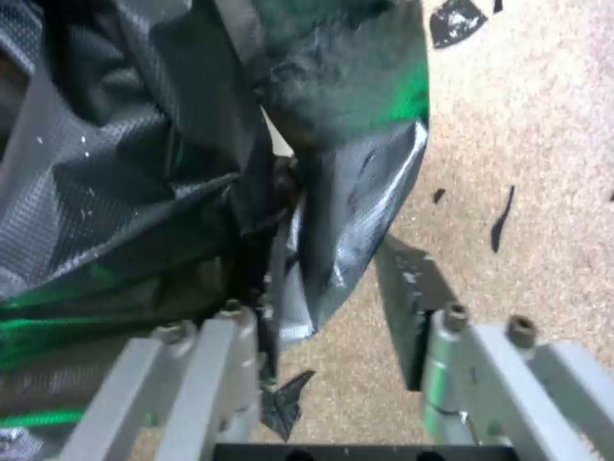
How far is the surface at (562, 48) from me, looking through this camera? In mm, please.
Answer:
326 millimeters.
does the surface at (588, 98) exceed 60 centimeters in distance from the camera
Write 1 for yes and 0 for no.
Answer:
0
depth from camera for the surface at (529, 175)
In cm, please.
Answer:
I'd say 30.7 centimeters.
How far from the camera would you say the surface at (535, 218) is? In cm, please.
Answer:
I'd say 29.7 centimeters.
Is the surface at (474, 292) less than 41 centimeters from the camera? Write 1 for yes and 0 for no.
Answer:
1
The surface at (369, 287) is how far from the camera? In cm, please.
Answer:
The depth is 33.2 centimeters.
